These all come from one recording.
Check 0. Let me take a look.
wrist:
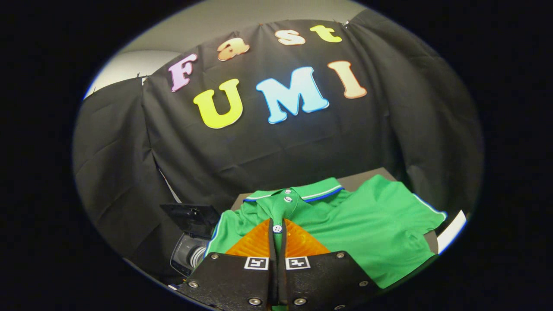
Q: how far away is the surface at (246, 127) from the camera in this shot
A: About 30.6 inches from the camera.
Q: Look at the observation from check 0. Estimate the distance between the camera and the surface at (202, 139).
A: About 30.6 inches.
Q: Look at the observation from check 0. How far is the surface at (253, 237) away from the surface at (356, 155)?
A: I get 32.0 inches.
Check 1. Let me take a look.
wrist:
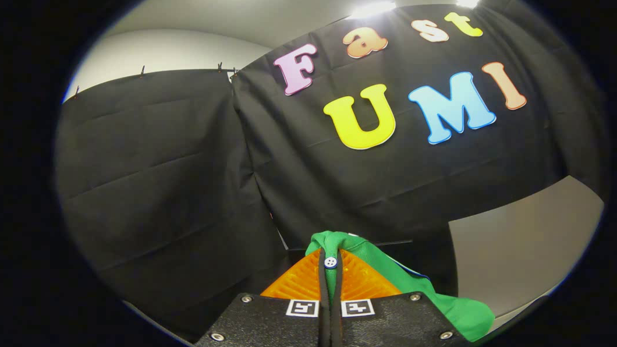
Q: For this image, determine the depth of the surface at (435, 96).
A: 25.3 inches, roughly.
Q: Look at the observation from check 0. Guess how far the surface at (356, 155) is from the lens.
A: 29.7 inches from the camera.
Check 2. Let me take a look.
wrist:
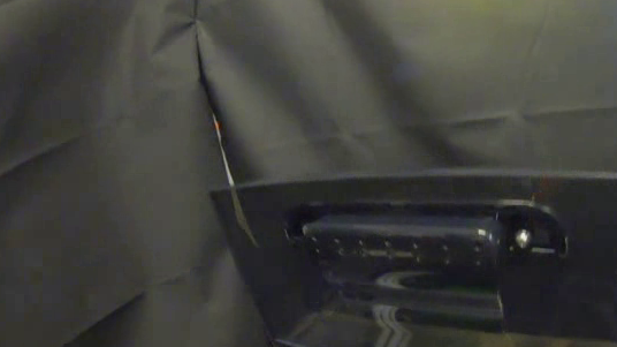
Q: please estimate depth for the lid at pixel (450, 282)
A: Somewhere near 9.4 inches.
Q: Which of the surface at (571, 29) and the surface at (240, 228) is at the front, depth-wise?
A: The surface at (240, 228) is nearer.
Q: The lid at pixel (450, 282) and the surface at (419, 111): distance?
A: Estimated: 19.0 inches.
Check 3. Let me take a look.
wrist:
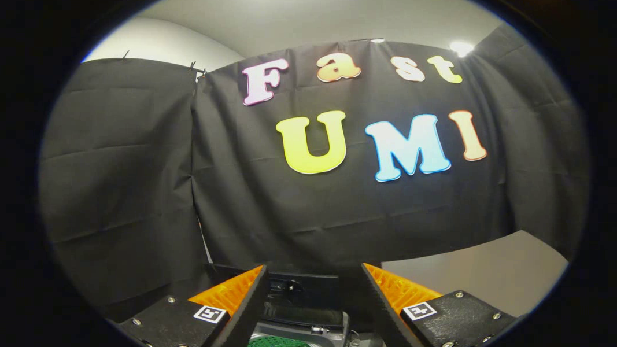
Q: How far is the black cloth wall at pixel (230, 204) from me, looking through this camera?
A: 31.3 inches, roughly.
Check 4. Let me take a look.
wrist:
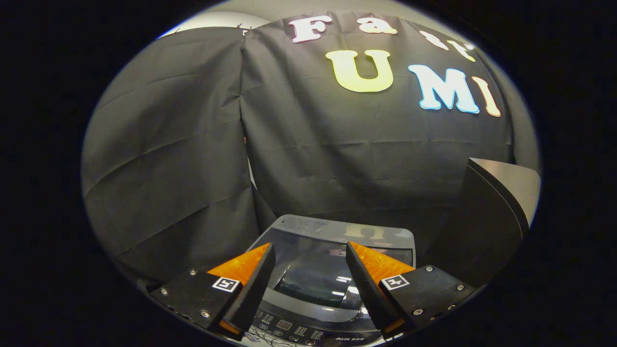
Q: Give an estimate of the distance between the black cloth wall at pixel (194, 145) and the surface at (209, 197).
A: Just about 10.6 inches.
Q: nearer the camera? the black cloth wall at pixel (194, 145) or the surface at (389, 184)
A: The black cloth wall at pixel (194, 145) is closest.
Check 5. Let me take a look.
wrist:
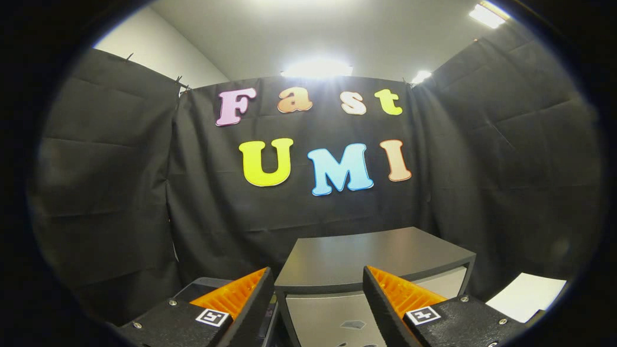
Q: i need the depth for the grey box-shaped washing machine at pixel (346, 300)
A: 9.8 inches from the camera.
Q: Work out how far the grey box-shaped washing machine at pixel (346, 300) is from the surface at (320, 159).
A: The distance is about 36.3 inches.
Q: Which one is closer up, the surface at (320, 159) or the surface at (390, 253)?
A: The nearer one is the surface at (390, 253).
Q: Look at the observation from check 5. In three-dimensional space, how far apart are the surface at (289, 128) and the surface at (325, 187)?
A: Just about 19.0 inches.
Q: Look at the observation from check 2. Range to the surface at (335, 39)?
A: 26.6 inches from the camera.
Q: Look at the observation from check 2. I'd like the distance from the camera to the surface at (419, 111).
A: Its depth is about 25.9 inches.
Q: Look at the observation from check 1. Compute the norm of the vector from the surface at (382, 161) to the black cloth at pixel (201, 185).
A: About 32.6 inches, straight-line.
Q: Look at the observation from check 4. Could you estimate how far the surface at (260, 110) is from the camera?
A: Somewhere near 25.2 inches.
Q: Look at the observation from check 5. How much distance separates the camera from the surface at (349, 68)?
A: 95.6 inches from the camera.
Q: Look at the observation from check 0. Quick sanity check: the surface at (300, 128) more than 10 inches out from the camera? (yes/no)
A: yes
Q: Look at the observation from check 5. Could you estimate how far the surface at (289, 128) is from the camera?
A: Looks like 46.4 inches.
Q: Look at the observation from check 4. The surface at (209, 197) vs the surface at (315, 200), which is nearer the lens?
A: It's the surface at (209, 197).
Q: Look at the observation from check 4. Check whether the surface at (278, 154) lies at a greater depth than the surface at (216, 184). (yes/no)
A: yes
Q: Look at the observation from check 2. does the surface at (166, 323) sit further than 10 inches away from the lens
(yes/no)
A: yes
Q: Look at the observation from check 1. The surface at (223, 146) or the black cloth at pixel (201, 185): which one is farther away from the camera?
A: The surface at (223, 146), I'd say.
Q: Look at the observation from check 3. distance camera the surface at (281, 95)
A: It's roughly 35.5 inches from the lens.
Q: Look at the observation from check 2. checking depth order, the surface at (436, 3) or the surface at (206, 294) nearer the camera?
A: That's the surface at (436, 3).
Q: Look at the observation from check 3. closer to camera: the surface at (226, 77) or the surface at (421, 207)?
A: Going with the surface at (421, 207).
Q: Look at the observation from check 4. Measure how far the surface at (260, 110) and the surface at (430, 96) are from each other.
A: Around 32.1 inches.
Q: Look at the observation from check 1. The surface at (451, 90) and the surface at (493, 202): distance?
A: Best guess: 24.8 inches.
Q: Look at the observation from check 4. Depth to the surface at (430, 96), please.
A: It's about 18.8 inches away.
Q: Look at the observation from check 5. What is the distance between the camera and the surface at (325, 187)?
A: That's 42.1 inches.
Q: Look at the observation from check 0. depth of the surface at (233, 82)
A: That's 27.3 inches.
